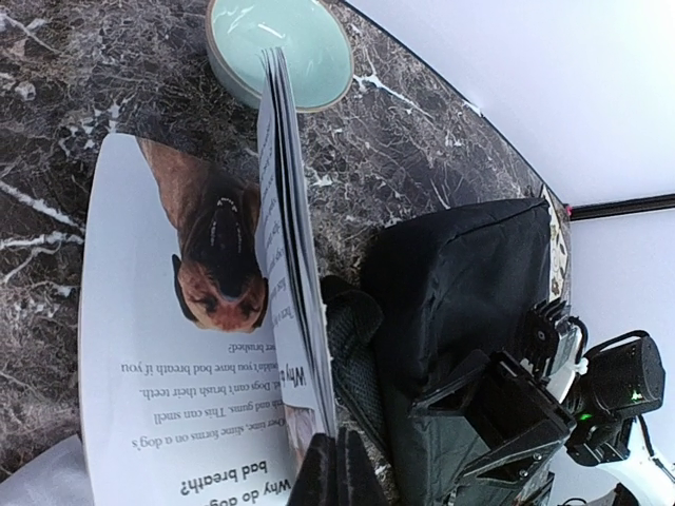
From this vantage point, how far off is the spot at pixel x=313, y=479 (centimeters)? Format: JSON
Answer:
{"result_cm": 6.9}
Depth reading at the spot at pixel x=426, y=389 (centimeters)? Format: JSON
Answer:
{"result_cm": 27.7}
Out of the spot at pixel x=317, y=89 and the spot at pixel x=369, y=123, which one is the farther away? Format: JSON
Answer:
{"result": "spot at pixel x=369, y=123"}
From the spot at pixel x=209, y=39, how far is the spot at pixel x=77, y=25 (centimeters)? Format: JSON
Answer:
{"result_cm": 11.4}
